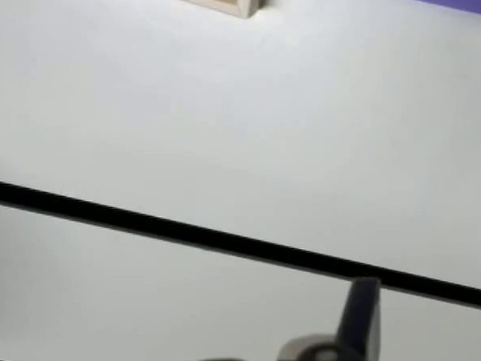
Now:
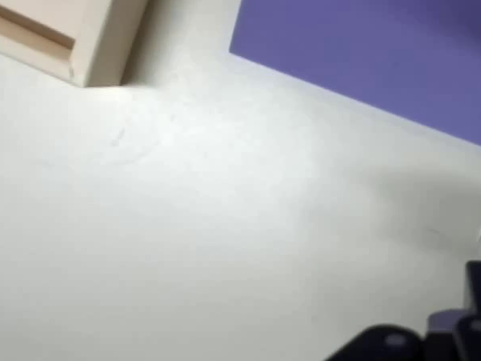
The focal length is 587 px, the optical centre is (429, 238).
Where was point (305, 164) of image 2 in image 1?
[378, 43]
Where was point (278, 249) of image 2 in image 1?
[369, 101]
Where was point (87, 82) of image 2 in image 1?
[248, 14]
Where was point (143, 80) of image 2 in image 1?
[272, 4]
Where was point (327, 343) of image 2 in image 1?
[407, 157]
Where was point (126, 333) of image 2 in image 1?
[286, 164]
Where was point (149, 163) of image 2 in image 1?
[283, 57]
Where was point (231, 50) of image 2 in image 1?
out of view
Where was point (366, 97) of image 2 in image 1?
out of view
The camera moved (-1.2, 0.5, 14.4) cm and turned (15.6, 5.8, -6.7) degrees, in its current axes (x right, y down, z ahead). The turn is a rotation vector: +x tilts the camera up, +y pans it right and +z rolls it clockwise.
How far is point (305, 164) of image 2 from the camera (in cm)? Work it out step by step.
In image 1: (378, 43)
Lens distortion: small
Corrected for the turn = (378, 43) rotated by (-15.6, -5.8, 6.7) degrees = (335, 200)
Shift in y = 200 - 164 = 36 px
Pixels from centre = 200 - 238 = -38 px
Depth = (focal length * move down - pixels from centre * move ahead) / shift = (587 * 0.5 - (-38) * 14.4) / 36 = (293.5 - (-547.2)) / 36 = 840.7 / 36 = 23.4 cm
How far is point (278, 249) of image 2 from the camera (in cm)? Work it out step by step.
In image 1: (369, 101)
Lens distortion: small
Corrected for the turn = (369, 101) rotated by (-15.6, -5.8, 6.7) degrees = (317, 253)
Shift in x = 317 - 278 = 39 px
Pixels from centre = 317 - 429 = -112 px
Depth = (focal length * move right - pixels from centre * move ahead) / shift = (587 * (-1.2) - (-112) * 14.4) / 39 = (-704.4 - (-1612.8)) / 39 = 908.4 / 39 = 23.3 cm
